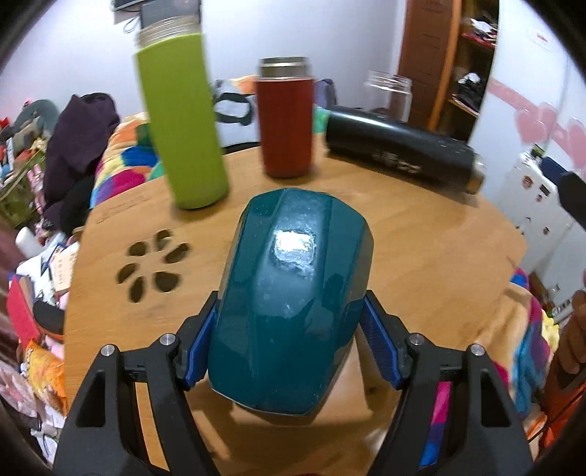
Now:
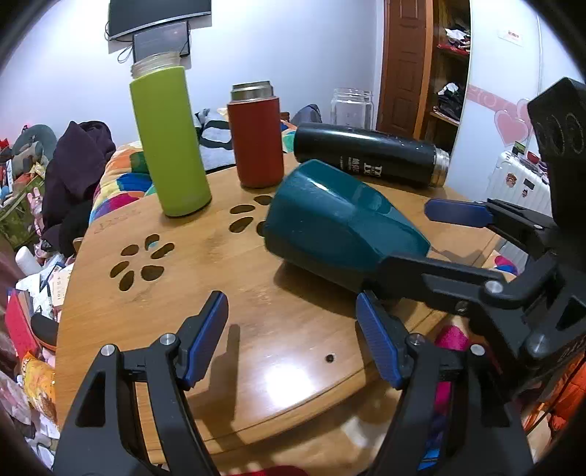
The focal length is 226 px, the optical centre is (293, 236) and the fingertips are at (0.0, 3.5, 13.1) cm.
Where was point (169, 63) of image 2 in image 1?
[183, 30]
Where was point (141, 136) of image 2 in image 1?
[149, 115]
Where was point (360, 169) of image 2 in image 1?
[394, 165]
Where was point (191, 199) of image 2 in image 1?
[208, 190]
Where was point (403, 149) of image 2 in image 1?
[442, 151]
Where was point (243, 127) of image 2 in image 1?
[271, 109]
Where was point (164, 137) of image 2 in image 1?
[177, 116]
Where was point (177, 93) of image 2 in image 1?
[192, 66]
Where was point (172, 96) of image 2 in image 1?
[187, 69]
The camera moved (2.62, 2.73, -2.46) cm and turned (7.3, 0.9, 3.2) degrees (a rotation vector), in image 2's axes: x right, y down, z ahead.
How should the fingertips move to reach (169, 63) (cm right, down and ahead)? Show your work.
In image 1: (183, 30)
Lens distortion: too large to triangulate
Depth by eye ≈ 14.4 cm
Right of the camera ≈ -12.0 cm
Down from the camera ≈ -16.7 cm
From the fingertips = (right, down, depth) - fingertips = (-12.0, -16.7, 14.4) - (0.0, 3.5, 13.1) = (-12.0, -20.2, 1.3) cm
Between the fingers? no
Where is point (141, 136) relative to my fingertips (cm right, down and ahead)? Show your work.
In image 1: (149, 115)
Lens distortion: too large to triangulate
Depth by eye ≈ 17.5 cm
Right of the camera ≈ -15.6 cm
Down from the camera ≈ -10.3 cm
From the fingertips = (right, down, depth) - fingertips = (-15.6, -10.3, 17.5) - (0.0, 3.5, 13.1) = (-15.6, -13.8, 4.4) cm
Between the fingers? no
